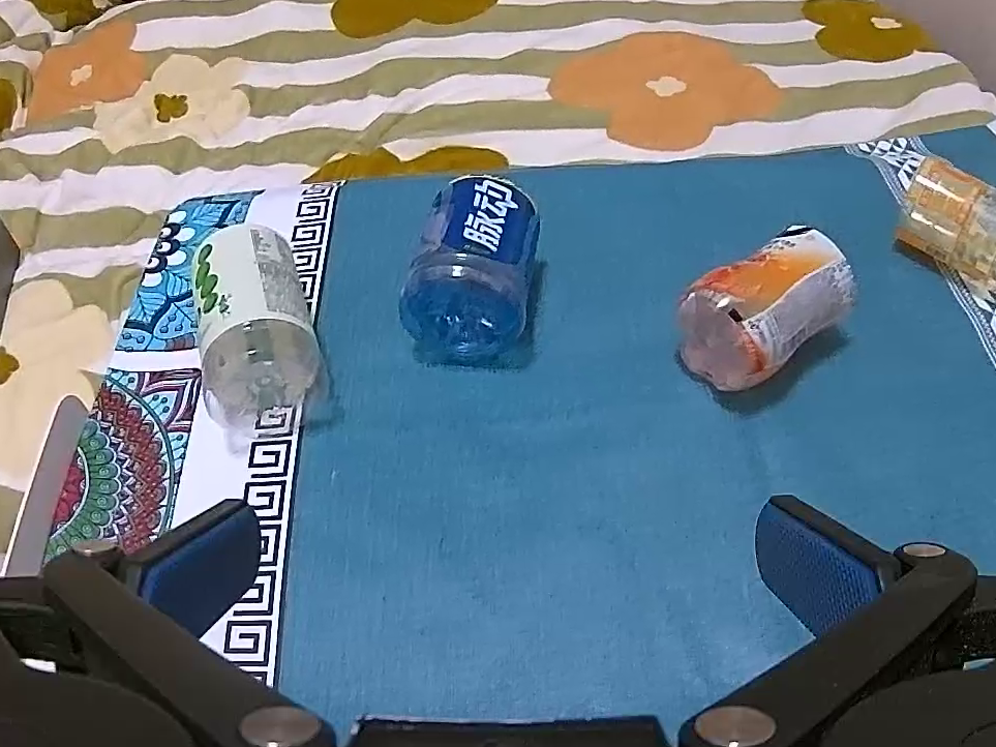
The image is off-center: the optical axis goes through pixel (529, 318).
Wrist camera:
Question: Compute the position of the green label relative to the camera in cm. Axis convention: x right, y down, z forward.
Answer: (-12.2, -1.3, 36.1)

